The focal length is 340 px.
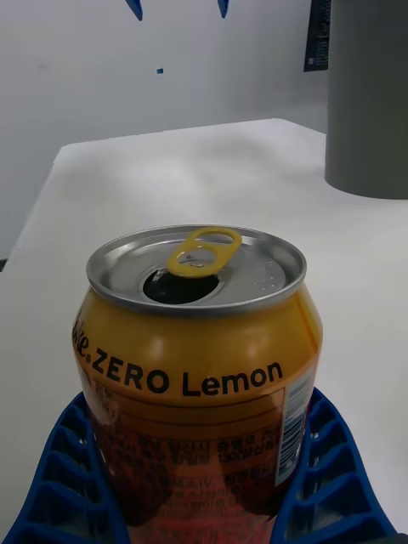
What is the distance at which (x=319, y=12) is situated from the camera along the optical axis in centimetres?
141.0

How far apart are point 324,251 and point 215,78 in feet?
4.856

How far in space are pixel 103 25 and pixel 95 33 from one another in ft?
0.142

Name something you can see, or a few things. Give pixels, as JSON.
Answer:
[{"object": "can", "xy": [200, 365]}]

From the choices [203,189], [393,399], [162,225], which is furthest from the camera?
[203,189]

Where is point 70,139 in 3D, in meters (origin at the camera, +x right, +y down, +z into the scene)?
(-0.614, -0.640, 1.572)

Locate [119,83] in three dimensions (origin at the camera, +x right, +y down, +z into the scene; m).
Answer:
(-0.363, -0.856, 1.481)

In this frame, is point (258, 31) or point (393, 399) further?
point (258, 31)

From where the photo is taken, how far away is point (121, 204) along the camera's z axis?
19.51 inches

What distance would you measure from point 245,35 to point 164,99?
1.467 feet

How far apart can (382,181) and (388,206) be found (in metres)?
0.037

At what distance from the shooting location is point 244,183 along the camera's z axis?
548 millimetres

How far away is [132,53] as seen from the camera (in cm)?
142.4

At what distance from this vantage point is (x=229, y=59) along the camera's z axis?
4.926ft

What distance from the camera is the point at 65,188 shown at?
0.582 metres

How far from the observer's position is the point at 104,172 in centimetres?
64.9

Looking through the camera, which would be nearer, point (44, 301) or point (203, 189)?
point (44, 301)

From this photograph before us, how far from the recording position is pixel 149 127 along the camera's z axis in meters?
1.605
